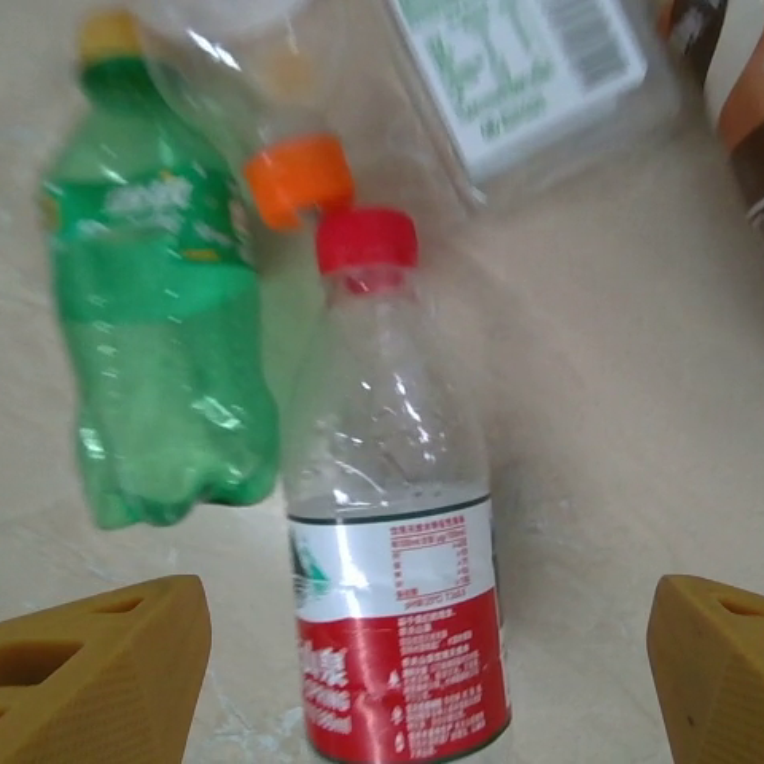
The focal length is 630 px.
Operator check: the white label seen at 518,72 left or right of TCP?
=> Right
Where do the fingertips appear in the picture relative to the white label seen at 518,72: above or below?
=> Below
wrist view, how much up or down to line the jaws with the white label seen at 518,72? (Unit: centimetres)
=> Up: 7cm
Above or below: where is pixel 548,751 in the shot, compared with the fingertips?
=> Below
